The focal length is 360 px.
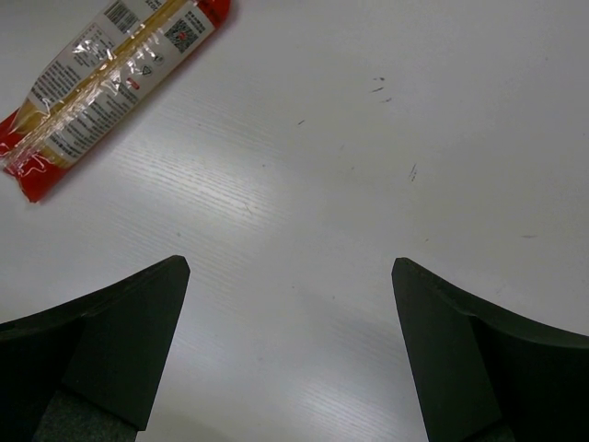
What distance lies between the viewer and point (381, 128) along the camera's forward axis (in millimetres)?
346

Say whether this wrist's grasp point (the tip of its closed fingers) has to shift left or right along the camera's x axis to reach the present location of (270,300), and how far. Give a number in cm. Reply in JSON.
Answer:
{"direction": "left", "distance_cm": 2.5}

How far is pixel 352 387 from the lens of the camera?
32.9 centimetres

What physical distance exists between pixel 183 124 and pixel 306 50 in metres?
0.143

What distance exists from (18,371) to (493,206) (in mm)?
356

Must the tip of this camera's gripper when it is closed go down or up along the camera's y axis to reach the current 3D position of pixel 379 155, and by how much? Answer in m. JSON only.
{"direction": "up", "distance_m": 0.079}

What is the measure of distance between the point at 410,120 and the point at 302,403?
28.4 centimetres

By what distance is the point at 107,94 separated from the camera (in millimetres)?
335

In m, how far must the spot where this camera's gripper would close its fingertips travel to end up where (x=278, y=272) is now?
0.195

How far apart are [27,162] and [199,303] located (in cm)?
20.4

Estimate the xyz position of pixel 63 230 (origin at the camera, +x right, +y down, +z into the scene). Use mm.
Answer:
(-238, 12, 356)

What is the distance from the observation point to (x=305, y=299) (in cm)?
33.7

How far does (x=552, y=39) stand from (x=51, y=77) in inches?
18.70

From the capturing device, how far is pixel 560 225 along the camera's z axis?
0.329m

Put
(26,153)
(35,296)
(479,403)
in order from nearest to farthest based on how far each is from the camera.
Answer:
(479,403)
(26,153)
(35,296)

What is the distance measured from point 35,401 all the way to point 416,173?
32.4 cm

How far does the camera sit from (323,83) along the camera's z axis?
1.157ft

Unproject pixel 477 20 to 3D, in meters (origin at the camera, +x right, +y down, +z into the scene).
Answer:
(0.170, -0.193, 0.349)

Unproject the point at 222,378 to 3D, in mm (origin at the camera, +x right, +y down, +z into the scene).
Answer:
(-75, 150, 336)

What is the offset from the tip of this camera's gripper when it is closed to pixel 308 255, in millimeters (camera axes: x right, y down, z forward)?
(11, 16, 191)

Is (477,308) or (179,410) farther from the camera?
(179,410)

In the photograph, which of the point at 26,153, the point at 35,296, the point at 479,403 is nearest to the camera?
the point at 479,403

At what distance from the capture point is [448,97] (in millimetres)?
344

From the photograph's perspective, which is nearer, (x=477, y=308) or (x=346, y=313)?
(x=477, y=308)

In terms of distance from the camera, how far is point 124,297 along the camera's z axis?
0.101 metres

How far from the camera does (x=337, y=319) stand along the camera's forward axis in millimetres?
334
